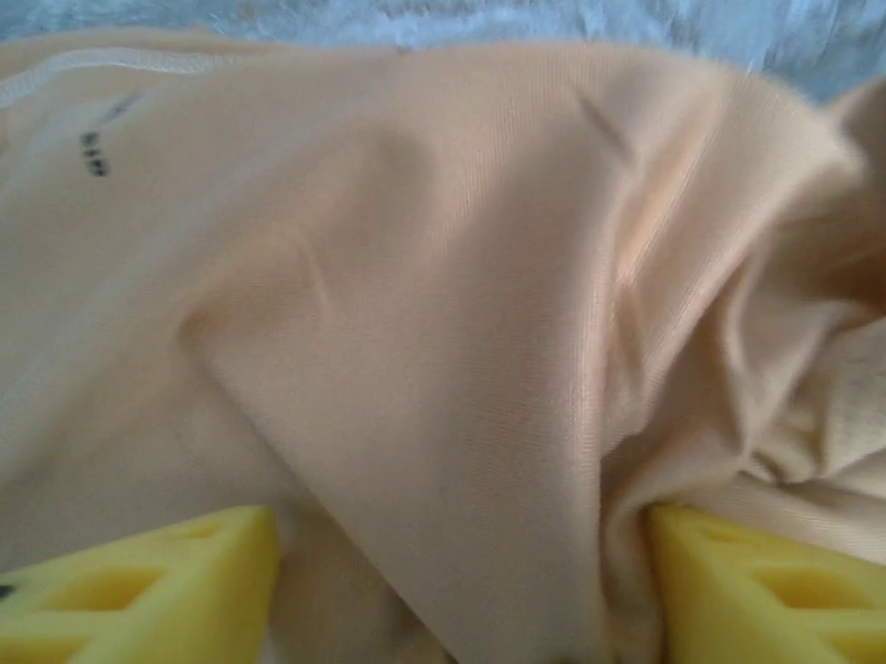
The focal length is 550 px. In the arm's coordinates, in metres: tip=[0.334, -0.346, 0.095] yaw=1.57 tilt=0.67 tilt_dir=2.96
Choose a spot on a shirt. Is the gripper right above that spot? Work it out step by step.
Shirt: at (458, 277)
Going straight down, the gripper lands at: (457, 537)
Gap right in the image ~ -0.002 m
Gap up in the image ~ 0.040 m
Image right, in the arm's axes = (cos(yaw), sin(yaw)) = (cos(1.57), sin(1.57)) = (0.001, 1.000)
Image up, in the arm's axes = (-sin(yaw), cos(yaw)) = (-1.000, 0.001)
Move = gap right * image right + gap up * image up = -0.002 * (0.001, 1.000) + 0.040 * (-1.000, 0.001) = (-0.040, -0.002) m
New position = tip + move = (0.334, -0.346) + (-0.040, -0.002) = (0.294, -0.348) m
Distance to move = sqrt((-0.040)**2 + (-0.002)**2) = 0.040 m
Lined up (within 0.02 m)? 0.040 >= 0.02, so no
